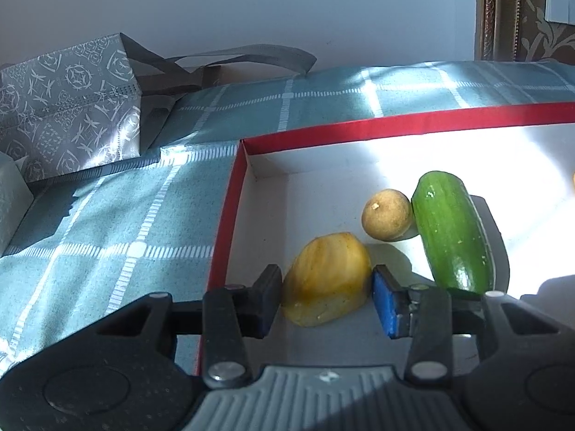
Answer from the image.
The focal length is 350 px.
> If the red-rimmed white tray near (x=412, y=118) were picked up and set down at the grey bag near (x=65, y=111), which way would it have moved across the image: left or right?
Left.
> Is the width of the small round tan fruit near (x=386, y=213) greater than 5 cm? Return a boolean.
False
> For the grey bag near (x=65, y=111) to reach the cucumber, which depth direction relative to the camera is needed: farther or closer?
Closer.
